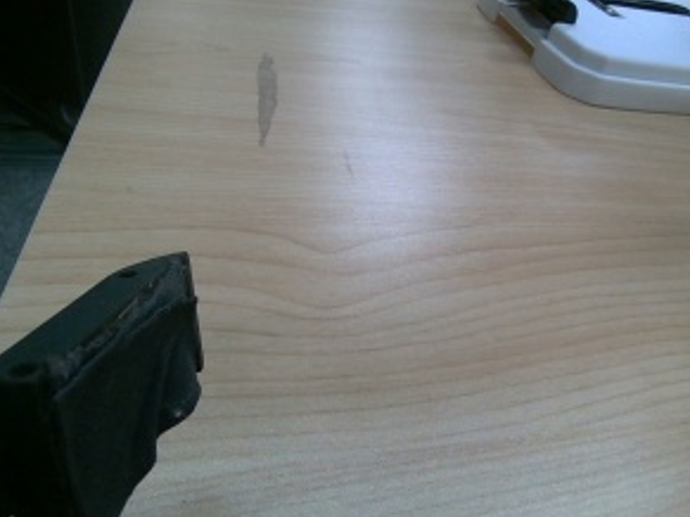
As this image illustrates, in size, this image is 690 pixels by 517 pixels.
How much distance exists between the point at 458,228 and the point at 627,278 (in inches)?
2.52

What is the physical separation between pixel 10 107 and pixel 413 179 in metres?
1.032

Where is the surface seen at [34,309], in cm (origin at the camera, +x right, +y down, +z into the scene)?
(-7.8, 1.3, 13.7)

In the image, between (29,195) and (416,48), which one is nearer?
(416,48)

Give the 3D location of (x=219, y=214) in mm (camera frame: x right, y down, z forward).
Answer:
(-40, -14, 173)

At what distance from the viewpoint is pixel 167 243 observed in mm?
160

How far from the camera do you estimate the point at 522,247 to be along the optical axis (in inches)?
7.16

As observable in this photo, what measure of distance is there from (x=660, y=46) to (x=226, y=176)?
291 mm

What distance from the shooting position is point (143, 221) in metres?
0.166

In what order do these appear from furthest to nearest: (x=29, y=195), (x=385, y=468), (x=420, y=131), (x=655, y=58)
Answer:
(x=29, y=195), (x=655, y=58), (x=420, y=131), (x=385, y=468)

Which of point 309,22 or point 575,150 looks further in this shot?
point 309,22

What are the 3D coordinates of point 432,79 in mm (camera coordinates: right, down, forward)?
(50, -100, 284)

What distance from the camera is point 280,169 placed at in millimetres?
197

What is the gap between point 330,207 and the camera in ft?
0.604

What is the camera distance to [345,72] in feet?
0.893

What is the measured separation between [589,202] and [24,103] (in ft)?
3.552

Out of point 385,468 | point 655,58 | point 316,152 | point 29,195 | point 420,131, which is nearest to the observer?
point 385,468

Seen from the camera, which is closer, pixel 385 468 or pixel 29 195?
pixel 385 468

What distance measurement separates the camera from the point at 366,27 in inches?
12.97

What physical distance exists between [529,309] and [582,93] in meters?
0.193

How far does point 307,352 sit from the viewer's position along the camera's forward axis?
0.448 ft

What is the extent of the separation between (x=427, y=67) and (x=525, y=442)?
0.761 feet

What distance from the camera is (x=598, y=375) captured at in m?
0.143
